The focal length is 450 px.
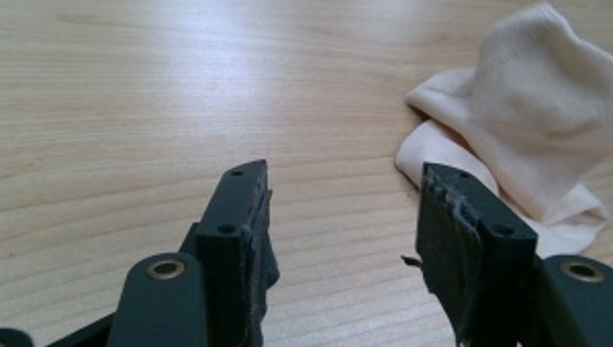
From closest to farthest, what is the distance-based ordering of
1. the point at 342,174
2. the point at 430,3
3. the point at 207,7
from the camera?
1. the point at 342,174
2. the point at 207,7
3. the point at 430,3

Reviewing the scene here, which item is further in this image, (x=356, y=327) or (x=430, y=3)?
(x=430, y=3)

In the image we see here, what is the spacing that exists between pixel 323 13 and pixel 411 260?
0.17m

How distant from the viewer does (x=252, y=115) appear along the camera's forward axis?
0.608ft

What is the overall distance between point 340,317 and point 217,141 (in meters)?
0.08

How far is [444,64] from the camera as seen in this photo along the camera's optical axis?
0.26m

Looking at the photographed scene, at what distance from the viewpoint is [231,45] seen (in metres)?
0.21

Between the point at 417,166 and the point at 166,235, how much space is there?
0.336ft

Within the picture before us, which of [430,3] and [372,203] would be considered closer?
[372,203]

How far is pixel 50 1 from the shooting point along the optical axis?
0.667 feet

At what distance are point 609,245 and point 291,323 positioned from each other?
0.479 ft

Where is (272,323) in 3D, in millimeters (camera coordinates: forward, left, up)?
(127, 10, -44)

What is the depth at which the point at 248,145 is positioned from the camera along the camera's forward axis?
6.81 inches

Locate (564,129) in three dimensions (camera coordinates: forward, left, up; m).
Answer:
(0.171, -0.099, 0.017)

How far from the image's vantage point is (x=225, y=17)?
9.08 inches

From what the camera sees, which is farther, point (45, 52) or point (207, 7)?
point (207, 7)

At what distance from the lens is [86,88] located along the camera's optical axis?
6.75 inches

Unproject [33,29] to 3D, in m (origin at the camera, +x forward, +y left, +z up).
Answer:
(0.187, 0.115, 0.061)

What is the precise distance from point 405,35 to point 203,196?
0.574ft

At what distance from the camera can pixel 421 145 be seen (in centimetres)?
19.0

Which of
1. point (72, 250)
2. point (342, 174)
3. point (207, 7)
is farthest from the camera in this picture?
point (207, 7)

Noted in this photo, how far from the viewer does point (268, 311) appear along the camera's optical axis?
12.9cm

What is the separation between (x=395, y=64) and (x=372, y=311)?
14.8 cm
